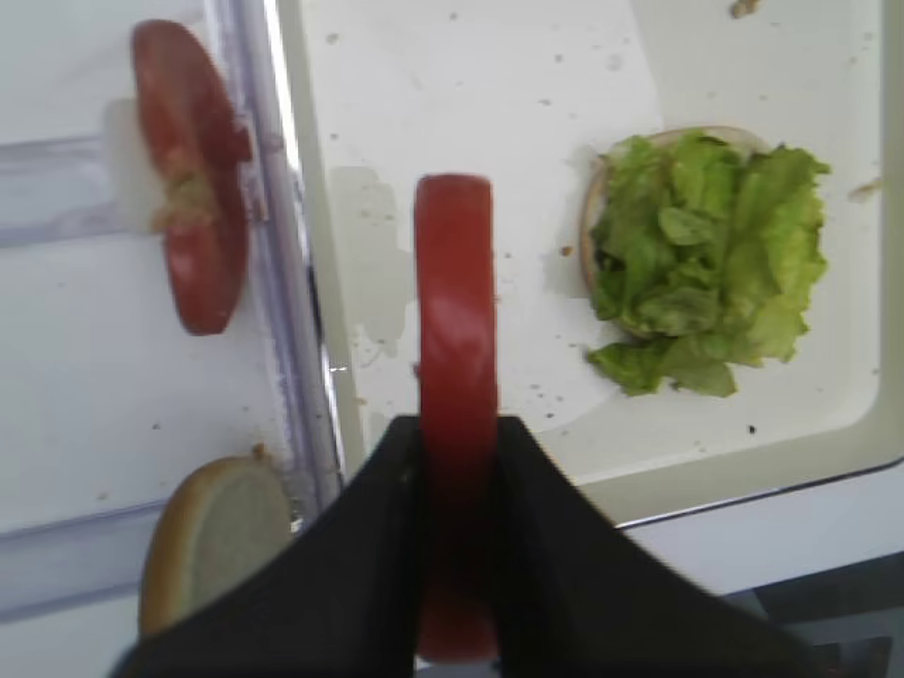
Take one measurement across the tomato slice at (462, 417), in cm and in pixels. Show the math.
Real span ≈ 1.2 cm
Endpoints: (422, 418), (497, 417)
Span in pixels = √((497 - 422)² + (418 - 417)²) = 75 px
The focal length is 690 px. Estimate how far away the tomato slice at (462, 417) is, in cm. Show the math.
Distance = focal length · real span / span in pixels = 690 · 1.2 / 75 = 11.0 cm
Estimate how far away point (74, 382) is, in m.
0.26
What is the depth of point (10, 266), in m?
0.25
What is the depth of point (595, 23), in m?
0.27
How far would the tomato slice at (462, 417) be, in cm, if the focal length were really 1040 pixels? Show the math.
Distance = focal length · real span / span in pixels = 1040 · 1.2 / 75 = 16.6 cm
